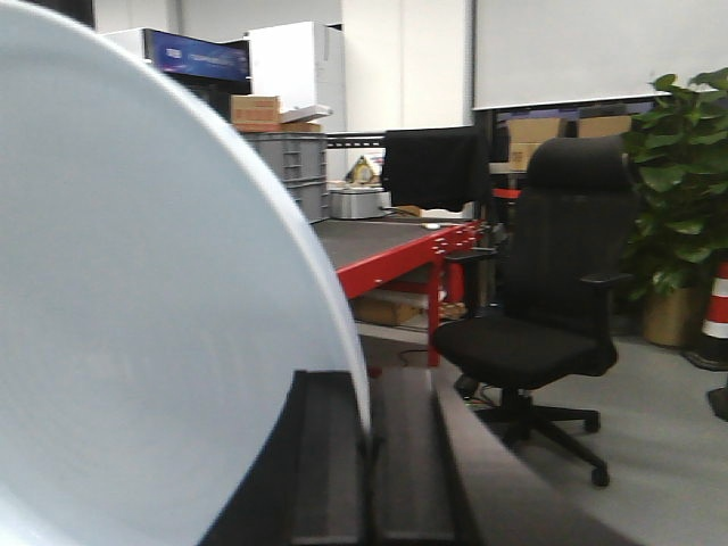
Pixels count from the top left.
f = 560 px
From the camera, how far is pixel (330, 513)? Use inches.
3.0 in
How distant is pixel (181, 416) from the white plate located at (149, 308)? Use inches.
1.1 in
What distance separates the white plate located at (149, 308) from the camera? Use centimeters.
14.0 cm
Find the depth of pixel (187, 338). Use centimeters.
13.8 cm
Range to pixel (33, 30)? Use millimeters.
119 mm
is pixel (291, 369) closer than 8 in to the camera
Yep
